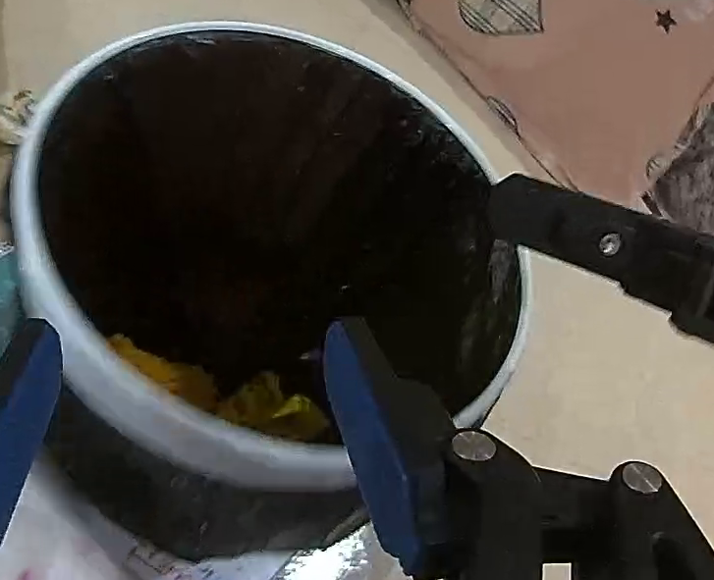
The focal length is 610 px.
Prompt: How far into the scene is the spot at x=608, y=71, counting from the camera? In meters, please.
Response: 1.097 m

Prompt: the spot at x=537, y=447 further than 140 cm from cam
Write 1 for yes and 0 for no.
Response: 0

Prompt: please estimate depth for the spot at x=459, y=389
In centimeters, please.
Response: 23.5 cm

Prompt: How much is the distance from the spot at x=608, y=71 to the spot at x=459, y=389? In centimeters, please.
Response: 108.4 cm

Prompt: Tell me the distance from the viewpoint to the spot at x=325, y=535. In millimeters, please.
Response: 214 mm

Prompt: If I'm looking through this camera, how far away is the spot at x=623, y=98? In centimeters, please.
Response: 110.4 cm

